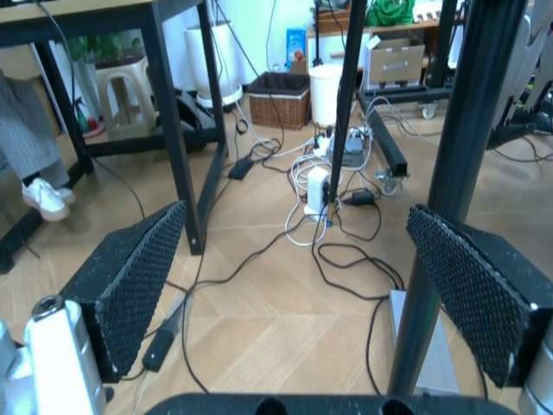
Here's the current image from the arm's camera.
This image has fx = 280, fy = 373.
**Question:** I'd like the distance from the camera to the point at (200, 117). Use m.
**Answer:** Around 1.772 metres

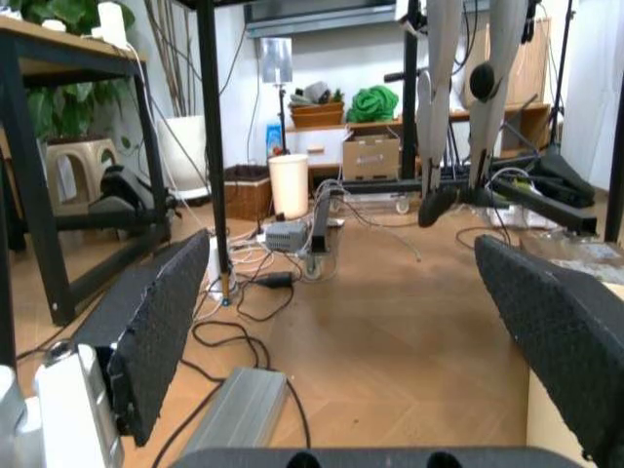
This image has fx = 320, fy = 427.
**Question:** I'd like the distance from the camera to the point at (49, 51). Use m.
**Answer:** Around 1.038 metres

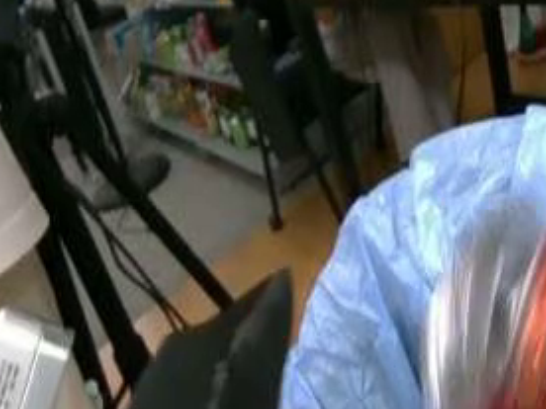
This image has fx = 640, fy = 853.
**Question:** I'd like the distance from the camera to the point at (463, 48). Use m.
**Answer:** Around 2.678 metres

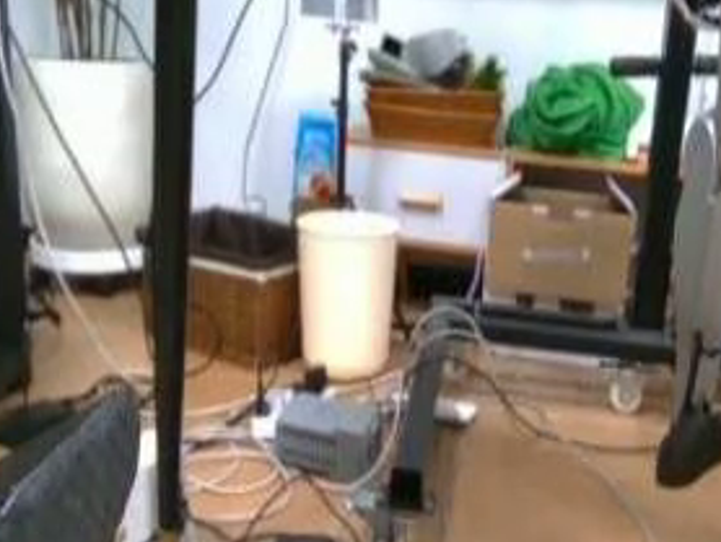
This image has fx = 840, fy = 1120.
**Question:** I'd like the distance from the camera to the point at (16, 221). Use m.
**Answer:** Around 1.837 metres

